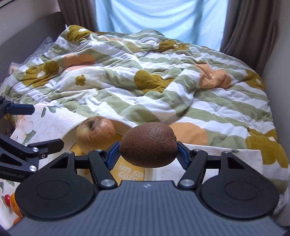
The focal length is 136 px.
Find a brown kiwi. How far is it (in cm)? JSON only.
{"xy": [149, 144], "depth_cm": 11.4}
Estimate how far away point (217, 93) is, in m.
0.614
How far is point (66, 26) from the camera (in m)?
1.165
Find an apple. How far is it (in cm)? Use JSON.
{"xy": [96, 133], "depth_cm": 19.6}
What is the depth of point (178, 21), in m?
1.044
